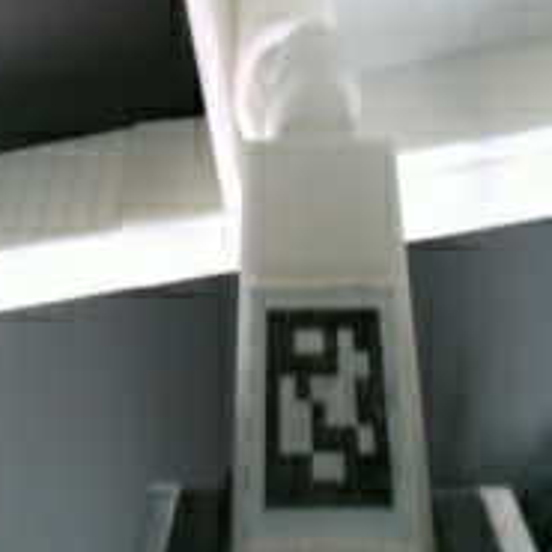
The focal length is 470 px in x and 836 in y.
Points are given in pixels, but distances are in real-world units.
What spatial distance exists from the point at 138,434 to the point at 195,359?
0.210 feet

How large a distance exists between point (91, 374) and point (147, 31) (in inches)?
5.68

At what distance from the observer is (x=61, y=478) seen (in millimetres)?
333

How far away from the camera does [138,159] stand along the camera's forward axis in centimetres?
18.1

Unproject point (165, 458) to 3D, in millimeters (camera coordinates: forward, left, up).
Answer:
(323, 74, -69)

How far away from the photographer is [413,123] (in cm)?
16.4

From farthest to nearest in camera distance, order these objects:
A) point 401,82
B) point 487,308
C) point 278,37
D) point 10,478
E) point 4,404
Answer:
point 10,478
point 4,404
point 487,308
point 401,82
point 278,37

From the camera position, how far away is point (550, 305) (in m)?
0.251

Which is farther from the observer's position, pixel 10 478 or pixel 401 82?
pixel 10 478

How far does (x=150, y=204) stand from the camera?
173mm

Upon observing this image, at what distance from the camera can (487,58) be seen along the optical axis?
0.172 m

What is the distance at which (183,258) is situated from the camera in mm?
177

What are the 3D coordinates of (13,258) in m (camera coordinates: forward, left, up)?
(0.177, 0.096, 0.004)

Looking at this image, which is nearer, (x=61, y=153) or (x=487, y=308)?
(x=61, y=153)

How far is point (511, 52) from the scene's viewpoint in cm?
17.1

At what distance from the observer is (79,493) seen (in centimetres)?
34.5

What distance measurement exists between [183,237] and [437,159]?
9.1 cm

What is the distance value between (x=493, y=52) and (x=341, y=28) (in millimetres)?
58

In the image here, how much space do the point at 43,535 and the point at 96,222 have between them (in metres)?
0.269

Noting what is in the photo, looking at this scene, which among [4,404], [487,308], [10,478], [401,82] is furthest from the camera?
[10,478]

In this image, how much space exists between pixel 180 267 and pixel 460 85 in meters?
0.110

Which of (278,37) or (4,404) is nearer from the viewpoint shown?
(278,37)

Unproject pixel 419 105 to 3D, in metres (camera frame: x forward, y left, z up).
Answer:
(0.167, -0.051, 0.034)
